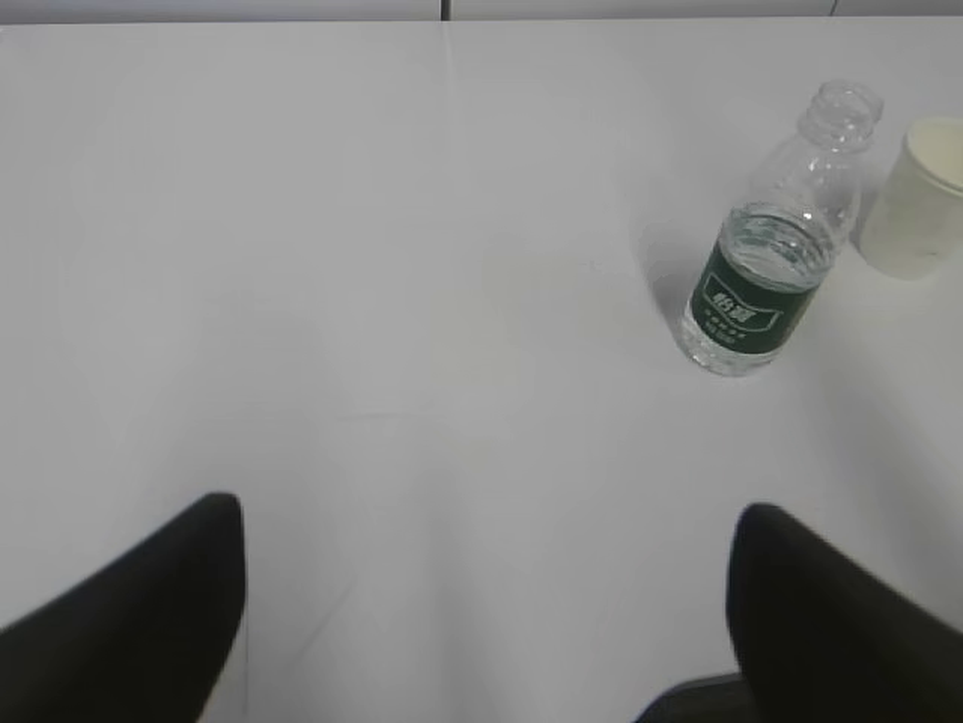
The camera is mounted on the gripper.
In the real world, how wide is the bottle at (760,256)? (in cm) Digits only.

5.5

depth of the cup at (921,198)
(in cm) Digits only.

45.5

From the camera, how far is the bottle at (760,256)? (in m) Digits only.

0.373

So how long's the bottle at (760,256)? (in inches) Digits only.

6.4

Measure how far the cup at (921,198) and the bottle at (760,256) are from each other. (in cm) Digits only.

15.9

